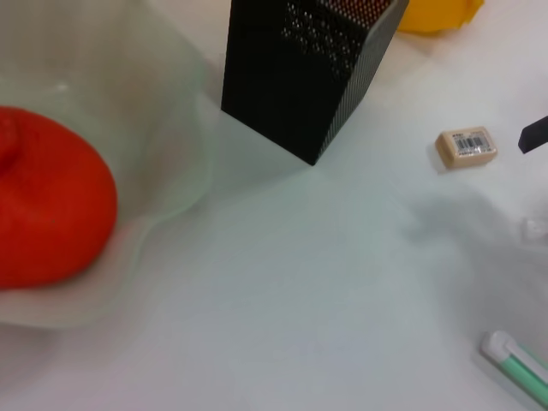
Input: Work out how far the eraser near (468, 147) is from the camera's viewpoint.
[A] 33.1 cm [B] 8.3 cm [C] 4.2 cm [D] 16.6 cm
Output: A
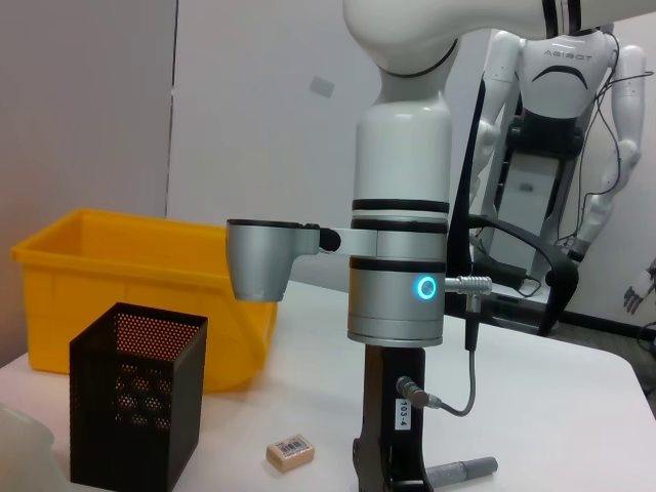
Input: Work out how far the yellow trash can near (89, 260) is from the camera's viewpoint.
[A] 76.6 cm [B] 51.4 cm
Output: B
